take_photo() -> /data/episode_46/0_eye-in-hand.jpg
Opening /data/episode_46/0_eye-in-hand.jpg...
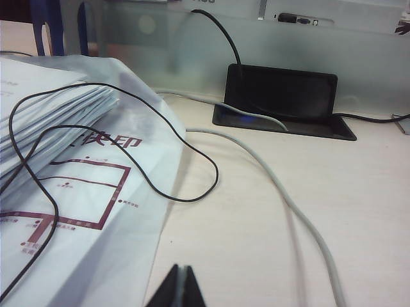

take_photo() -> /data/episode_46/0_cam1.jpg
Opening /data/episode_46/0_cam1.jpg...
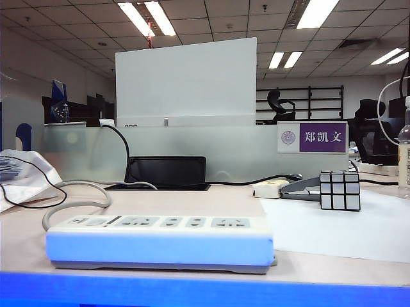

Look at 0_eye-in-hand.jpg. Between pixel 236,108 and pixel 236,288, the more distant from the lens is pixel 236,108.
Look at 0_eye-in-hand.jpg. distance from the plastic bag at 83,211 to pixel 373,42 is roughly 60.7 centimeters
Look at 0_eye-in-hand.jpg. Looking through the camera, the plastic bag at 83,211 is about 28.8 centimeters away.
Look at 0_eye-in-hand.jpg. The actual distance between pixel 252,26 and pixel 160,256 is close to 49.1 centimeters.
